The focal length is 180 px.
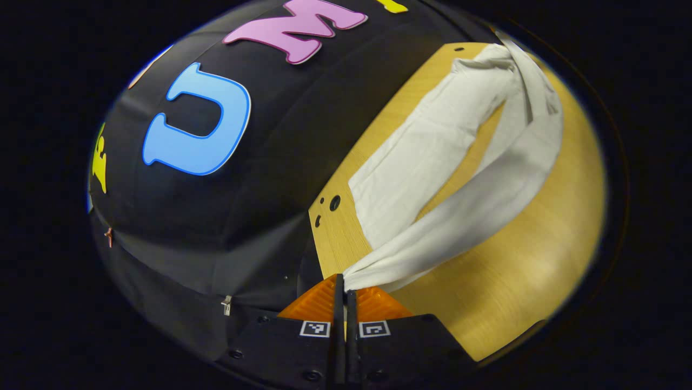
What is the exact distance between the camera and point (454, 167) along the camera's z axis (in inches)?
9.75

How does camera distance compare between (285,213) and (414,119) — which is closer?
(414,119)

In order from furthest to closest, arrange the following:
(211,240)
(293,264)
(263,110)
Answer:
(293,264) → (211,240) → (263,110)

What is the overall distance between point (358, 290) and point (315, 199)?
583mm

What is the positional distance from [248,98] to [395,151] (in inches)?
15.64

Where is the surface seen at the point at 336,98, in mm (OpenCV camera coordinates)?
(-25, -324, 418)

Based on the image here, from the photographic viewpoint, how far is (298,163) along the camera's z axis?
0.517 metres

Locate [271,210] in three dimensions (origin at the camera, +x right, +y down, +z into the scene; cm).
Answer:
(-26.5, 5.1, 58.2)

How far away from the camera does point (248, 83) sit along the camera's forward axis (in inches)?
11.05

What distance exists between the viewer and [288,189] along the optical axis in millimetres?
569

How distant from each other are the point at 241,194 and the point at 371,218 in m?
0.400

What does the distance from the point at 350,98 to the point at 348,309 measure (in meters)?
0.542

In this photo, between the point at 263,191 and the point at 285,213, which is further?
the point at 285,213

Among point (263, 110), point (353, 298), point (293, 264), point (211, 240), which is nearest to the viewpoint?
point (353, 298)

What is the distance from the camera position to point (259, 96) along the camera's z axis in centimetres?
31.9

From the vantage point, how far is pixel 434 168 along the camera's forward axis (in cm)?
28.3

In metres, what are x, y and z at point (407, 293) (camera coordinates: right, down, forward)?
(0.097, 0.168, 0.220)

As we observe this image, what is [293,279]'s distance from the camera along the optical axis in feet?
2.057

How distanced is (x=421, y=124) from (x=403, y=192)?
197 millimetres

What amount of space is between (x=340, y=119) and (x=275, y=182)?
304 millimetres

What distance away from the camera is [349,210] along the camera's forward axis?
0.471 m

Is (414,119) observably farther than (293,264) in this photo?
No

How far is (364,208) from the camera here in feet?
1.354
